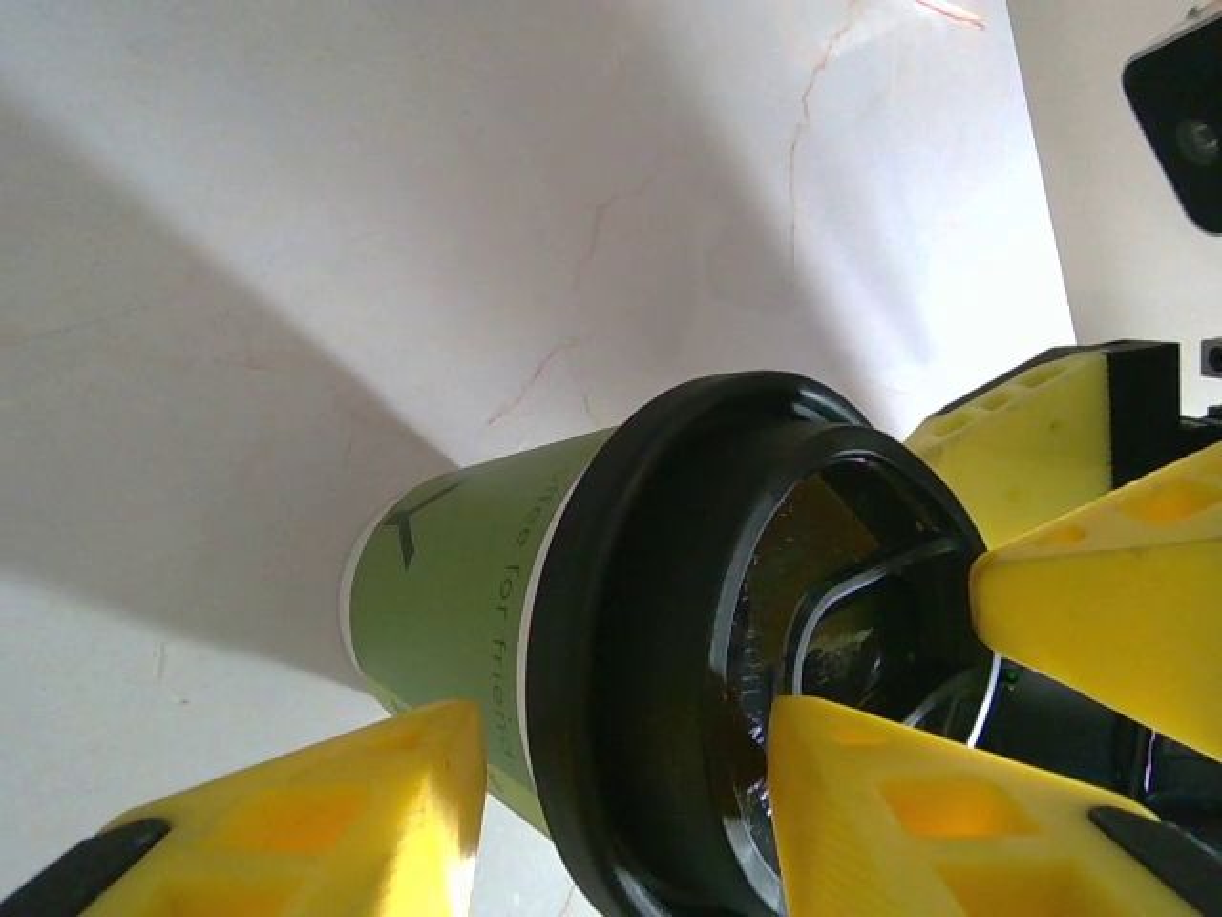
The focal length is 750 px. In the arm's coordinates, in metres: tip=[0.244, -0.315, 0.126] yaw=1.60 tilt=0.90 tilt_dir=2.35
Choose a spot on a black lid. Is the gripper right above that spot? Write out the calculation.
Black lid: pixel (640, 593)
Spot straight below the gripper: (624, 737)
Offset right in the image ≈ 0.001 m
Offset up in the image ≈ 0.018 m
Image right, in the arm's axes = (cos(yaw), sin(yaw)) = (cos(1.60), sin(1.60)) = (-0.029, 1.000)
Image up, in the arm's axes = (-sin(yaw), cos(yaw)) = (-1.000, -0.029)
Move = offset right · image right + offset up · image up = 0.001 · (-0.029, 1.000) + 0.018 · (-1.000, -0.029) = (-0.018, 0.000) m
New position = tip + move = (0.244, -0.315) + (-0.018, 0.000) = (0.226, -0.315) m
Length of the move = √((-0.018)² + 0.000²) = 0.018 m
Lined up (within 0.02 m)? 0.018 < 0.02, so yes
